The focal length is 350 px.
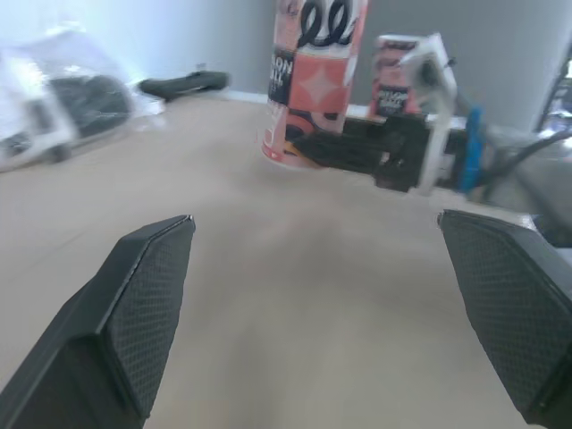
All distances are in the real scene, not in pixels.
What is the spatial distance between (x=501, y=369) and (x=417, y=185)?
0.232 m

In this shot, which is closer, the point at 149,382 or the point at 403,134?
the point at 149,382

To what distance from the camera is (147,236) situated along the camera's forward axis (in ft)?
0.244

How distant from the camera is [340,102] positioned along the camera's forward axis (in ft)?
0.986

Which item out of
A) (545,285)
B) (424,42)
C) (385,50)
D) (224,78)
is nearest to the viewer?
(545,285)

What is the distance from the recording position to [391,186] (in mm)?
298

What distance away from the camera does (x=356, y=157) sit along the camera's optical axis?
297 mm

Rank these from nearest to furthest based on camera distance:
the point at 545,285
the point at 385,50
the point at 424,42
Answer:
the point at 545,285, the point at 424,42, the point at 385,50

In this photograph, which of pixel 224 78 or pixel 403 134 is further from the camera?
pixel 224 78

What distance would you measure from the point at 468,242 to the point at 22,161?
0.475 m

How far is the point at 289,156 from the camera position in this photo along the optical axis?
32.1cm

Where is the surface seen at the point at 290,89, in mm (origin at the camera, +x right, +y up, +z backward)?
(4, 102, -296)

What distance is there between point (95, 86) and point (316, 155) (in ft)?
1.232

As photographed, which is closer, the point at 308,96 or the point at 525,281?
the point at 525,281

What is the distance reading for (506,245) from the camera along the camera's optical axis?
0.071 metres

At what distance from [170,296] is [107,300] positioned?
22mm

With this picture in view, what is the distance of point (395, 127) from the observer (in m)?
0.290

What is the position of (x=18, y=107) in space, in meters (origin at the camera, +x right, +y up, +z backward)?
(-0.301, 0.117, -0.396)

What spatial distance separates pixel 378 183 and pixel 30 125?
39.7 cm

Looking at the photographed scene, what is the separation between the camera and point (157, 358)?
0.233 ft

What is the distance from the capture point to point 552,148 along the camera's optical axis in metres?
0.251

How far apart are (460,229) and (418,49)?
212mm

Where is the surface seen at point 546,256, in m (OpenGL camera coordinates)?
(0.049, -0.008, -0.066)
